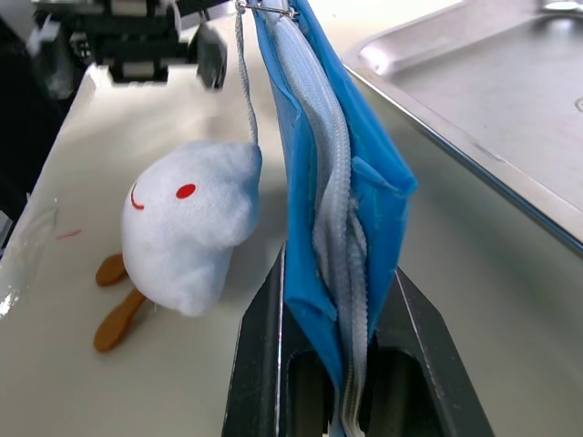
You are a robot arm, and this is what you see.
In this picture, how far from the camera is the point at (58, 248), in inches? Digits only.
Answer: 9
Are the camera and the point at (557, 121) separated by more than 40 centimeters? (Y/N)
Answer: N
